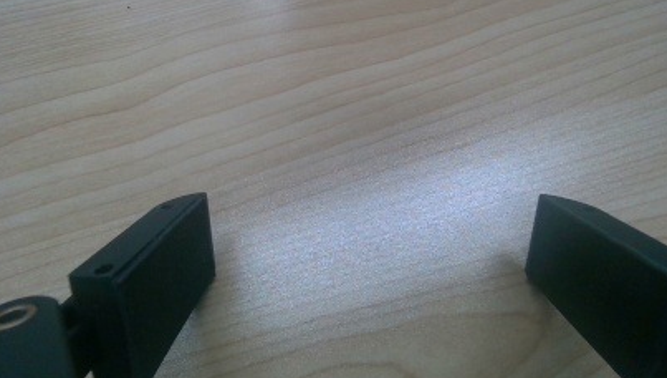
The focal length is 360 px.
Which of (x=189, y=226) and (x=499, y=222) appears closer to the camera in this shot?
(x=189, y=226)

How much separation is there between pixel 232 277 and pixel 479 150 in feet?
0.29

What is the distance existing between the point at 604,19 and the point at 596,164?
7.6 centimetres

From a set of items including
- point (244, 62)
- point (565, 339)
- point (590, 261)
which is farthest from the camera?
point (244, 62)

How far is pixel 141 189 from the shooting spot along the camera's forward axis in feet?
0.37

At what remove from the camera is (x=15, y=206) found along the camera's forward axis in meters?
0.11

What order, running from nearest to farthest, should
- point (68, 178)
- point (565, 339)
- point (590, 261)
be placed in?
1. point (590, 261)
2. point (565, 339)
3. point (68, 178)

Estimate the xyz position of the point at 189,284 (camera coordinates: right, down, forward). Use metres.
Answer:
(-0.031, 0.021, 0.079)

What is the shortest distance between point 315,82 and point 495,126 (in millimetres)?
66

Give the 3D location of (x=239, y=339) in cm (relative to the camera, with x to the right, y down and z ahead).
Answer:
(-2.5, 3.9, 9.4)

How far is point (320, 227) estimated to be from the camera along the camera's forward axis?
4.23 inches

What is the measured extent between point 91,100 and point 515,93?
154mm

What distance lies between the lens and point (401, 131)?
0.12 metres

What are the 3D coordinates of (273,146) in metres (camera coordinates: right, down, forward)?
(-0.020, -0.014, 0.120)

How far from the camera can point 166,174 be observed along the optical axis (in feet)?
0.38

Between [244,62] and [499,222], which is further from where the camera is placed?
[244,62]

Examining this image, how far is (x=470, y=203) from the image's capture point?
0.361 ft

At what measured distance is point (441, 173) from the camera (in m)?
0.12

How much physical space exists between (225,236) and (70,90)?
86 mm

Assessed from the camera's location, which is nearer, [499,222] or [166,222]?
[166,222]

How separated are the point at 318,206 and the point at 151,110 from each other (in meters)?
0.07

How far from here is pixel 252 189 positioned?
113 mm

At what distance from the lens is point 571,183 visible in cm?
11.3
